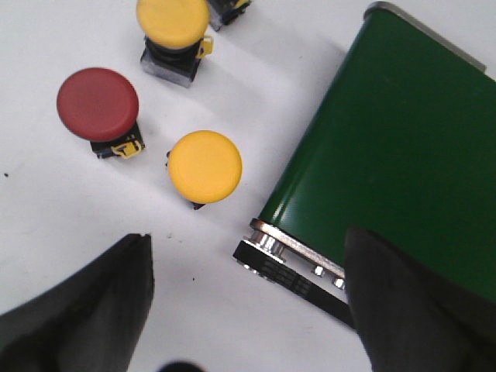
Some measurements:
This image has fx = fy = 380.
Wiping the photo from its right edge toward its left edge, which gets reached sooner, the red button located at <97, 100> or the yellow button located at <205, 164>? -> the yellow button
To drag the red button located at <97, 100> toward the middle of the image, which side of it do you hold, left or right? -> right
